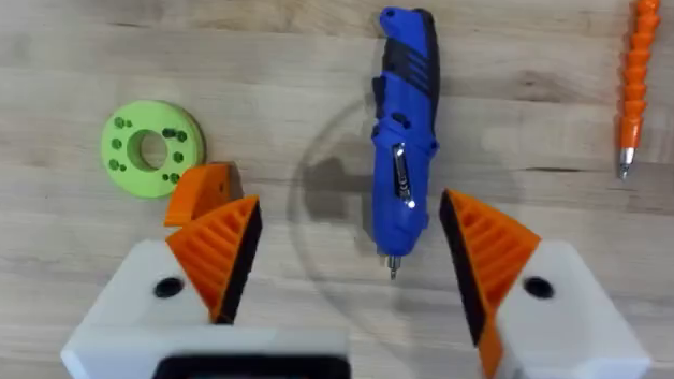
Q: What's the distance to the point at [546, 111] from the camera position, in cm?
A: 34.1
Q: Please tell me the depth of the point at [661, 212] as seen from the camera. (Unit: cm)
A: 34.5
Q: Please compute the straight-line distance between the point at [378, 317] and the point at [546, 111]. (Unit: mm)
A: 243
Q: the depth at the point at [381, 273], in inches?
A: 14.7
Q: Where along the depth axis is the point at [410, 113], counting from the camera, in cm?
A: 31.1
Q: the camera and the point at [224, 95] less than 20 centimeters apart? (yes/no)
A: No
